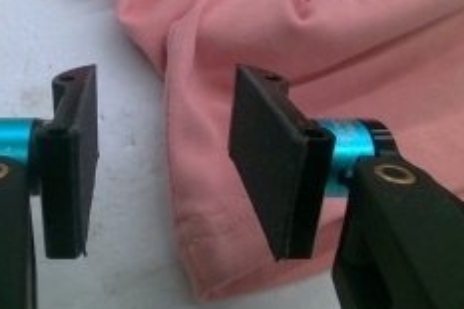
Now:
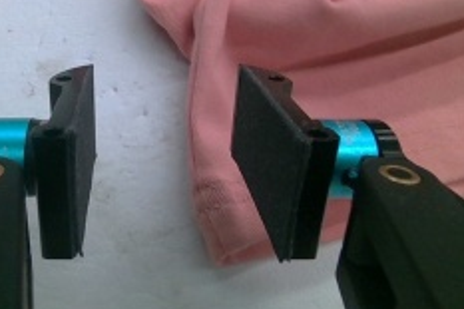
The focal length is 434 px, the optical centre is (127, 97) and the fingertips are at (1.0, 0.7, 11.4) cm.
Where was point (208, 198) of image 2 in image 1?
[188, 231]
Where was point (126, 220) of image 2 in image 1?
[114, 259]
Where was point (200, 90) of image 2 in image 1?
[175, 116]
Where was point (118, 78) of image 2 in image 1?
[105, 106]
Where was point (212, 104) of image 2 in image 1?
[190, 128]
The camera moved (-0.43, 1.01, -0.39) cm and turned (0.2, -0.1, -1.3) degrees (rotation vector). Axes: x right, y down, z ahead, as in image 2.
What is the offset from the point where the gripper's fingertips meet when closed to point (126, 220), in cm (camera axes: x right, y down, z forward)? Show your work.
Match in image 1: (114, 259)
Lens distortion: small
With the camera's turn undone = (114, 259) rotated by (-0.2, 0.1, 1.3) degrees = (111, 260)
Disparity in y = 260 − 220 = 40 px
Pixels from centre = 260 − 97 = 163 px
Depth = (focal length × move down − pixels from centre × move ahead) ÷ disparity = (434 × 1.01 − 163 × (-0.39)) ÷ 40 = (438.34 − (-63.57)) ÷ 40 = 501.91 ÷ 40 = 12.5 cm
Right of the camera = (x − centre x) × depth ÷ focal length = (126 − 127) × 12.5 ÷ 434 = 0.0 cm
Down from the camera = (y − centre y) × depth ÷ focal length = (220 − 97) × 12.5 ÷ 434 = 3.5 cm
From the fingertips = (right, down, depth) − fingertips = (0.0, 3.5, 12.5) − (1.0, 0.7, 11.4) = (-1.0, 2.8, 1.1) cm
Would the fingertips close on that exact spot? no
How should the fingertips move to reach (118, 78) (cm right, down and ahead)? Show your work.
Match in image 1: (105, 106)
Lens distortion: small
With the camera's turn undone = (105, 106) rotated by (-0.2, 0.1, 1.3) degrees = (106, 107)
Disparity in y = 107 − 78 = 29 px
Pixels from centre = 107 − 97 = 10 px
Depth = (focal length × move down − pixels from centre × move ahead) ÷ disparity = (434 × 1.01 − 10 × (-0.39)) ÷ 29 = (438.34 − (-3.9)) ÷ 29 = 442.24 ÷ 29 = 15.2 cm
Right of the camera = (x − centre x) × depth ÷ focal length = (118 − 127) × 15.2 ÷ 434 = -0.3 cm
Down from the camera = (y − centre y) × depth ÷ focal length = (78 − 97) × 15.2 ÷ 434 = -0.7 cm
From the fingertips = (right, down, depth) − fingertips = (-0.3, -0.7, 15.2) − (1.0, 0.7, 11.4) = (-1.3, -1.4, 3.8) cm
Would the fingertips close on that exact spot? no
